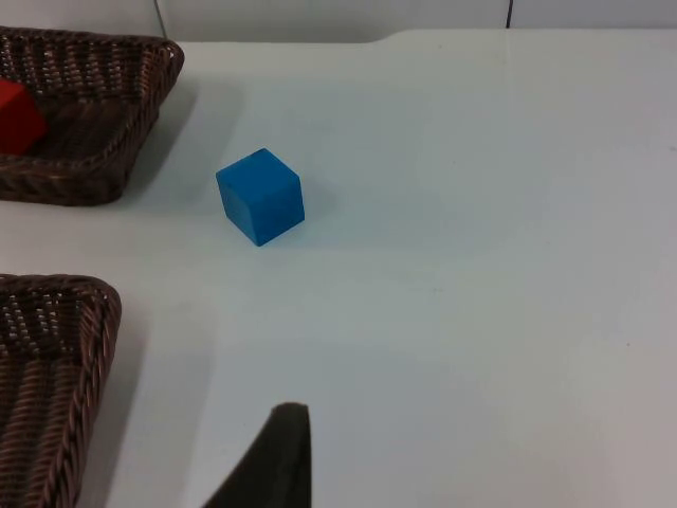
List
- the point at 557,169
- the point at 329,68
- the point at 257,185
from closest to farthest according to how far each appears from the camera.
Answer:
the point at 257,185, the point at 557,169, the point at 329,68

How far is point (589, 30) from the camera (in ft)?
2.323

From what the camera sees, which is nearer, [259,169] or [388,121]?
[259,169]

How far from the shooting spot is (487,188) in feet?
1.825

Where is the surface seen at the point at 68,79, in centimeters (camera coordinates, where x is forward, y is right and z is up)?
(64.3, -26.5, 19.0)

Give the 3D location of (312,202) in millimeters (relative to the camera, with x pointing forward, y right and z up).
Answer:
(558, -21, 60)

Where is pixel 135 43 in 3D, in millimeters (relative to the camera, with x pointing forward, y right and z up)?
(610, -189, 214)

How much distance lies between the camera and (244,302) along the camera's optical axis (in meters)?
0.490

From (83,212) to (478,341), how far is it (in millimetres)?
354

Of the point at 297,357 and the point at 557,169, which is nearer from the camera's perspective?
the point at 297,357

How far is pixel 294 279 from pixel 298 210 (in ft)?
0.216

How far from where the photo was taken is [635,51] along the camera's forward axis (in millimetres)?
676

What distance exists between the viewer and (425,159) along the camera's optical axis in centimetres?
58.6

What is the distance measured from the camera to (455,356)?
44.9 cm

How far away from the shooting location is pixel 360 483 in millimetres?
394

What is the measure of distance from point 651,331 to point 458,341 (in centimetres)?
13.3

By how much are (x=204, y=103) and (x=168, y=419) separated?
1.170 feet

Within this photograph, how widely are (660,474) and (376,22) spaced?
0.549 metres

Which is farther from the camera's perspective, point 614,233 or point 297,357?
point 614,233

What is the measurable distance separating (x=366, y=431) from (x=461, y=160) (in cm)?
27.9

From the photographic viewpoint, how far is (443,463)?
39.9 centimetres

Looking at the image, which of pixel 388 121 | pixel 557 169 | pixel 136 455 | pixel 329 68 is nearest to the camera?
pixel 136 455

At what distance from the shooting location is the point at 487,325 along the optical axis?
0.464m
